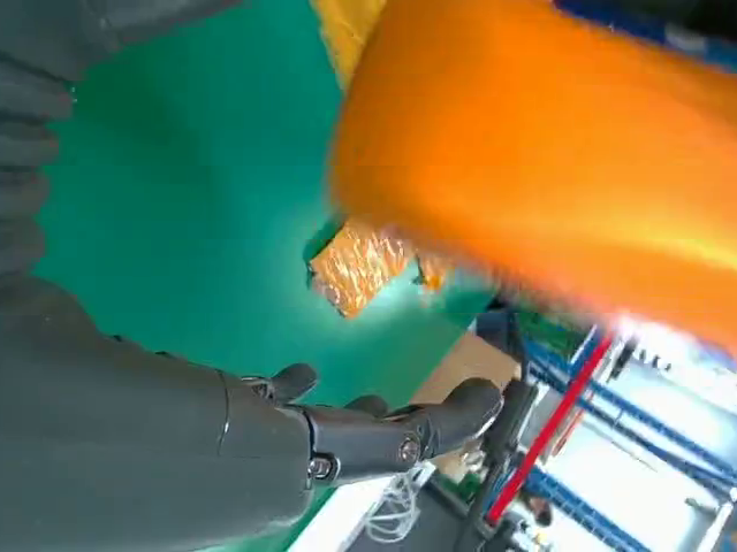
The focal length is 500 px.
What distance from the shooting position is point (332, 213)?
42.3cm

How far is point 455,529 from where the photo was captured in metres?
0.929

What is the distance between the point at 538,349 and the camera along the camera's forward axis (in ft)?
8.958

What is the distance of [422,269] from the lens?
1.955 feet

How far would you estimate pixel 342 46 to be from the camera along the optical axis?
339 mm

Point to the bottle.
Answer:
(606, 173)

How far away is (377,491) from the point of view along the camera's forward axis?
78.9cm

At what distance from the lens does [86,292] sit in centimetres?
29.3
